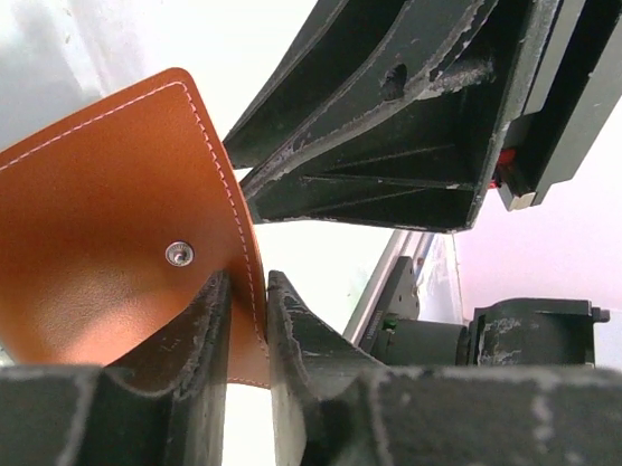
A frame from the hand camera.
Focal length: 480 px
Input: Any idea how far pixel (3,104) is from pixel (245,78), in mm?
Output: 130 mm.
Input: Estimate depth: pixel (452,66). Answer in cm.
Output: 11.3 cm.
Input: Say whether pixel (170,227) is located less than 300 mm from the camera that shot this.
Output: Yes.
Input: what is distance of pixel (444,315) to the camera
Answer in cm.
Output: 62.9 cm.
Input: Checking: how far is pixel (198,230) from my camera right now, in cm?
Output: 13.9 cm.
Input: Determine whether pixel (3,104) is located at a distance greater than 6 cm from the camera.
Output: Yes.
